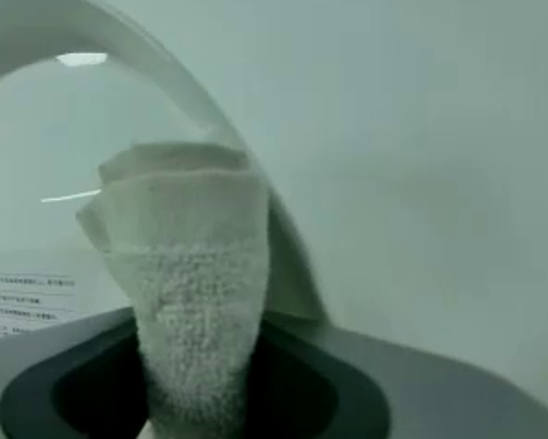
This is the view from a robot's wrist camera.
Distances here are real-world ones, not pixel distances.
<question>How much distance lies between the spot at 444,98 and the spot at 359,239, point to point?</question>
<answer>~5.1 in</answer>
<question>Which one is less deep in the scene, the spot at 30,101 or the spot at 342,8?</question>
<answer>The spot at 30,101</answer>
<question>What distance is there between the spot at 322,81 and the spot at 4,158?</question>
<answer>~8.9 in</answer>
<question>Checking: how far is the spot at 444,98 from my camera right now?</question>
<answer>~7.8 in</answer>
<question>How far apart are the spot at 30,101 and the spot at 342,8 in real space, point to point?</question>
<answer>~9.6 in</answer>
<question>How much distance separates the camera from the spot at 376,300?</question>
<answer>~7.4 in</answer>
